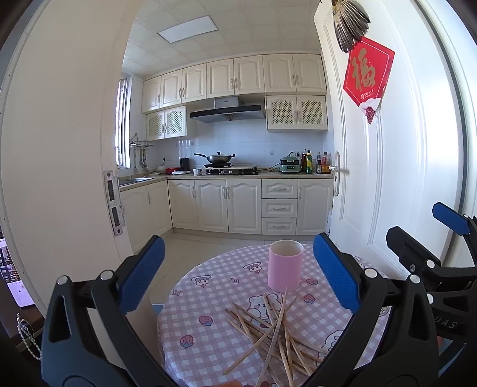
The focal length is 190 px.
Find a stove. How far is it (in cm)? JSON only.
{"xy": [244, 170], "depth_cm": 217.3}
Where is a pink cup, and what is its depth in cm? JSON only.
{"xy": [287, 262], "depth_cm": 35.2}
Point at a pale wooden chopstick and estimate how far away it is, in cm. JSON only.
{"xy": [280, 317], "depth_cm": 26.8}
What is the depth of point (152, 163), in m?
2.668
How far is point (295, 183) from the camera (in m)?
1.903
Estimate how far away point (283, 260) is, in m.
0.353
